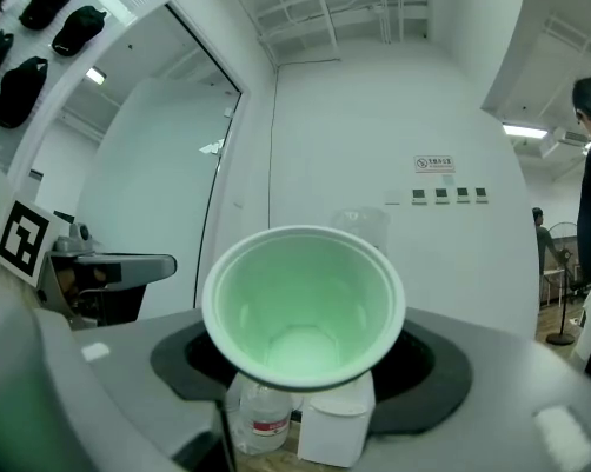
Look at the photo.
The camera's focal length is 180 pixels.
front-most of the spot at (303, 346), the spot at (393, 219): The spot at (303, 346)
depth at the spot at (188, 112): 985 mm
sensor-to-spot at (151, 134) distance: 847 mm
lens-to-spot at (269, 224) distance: 1211 mm
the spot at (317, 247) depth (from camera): 99 mm
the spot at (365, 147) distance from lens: 1057 mm
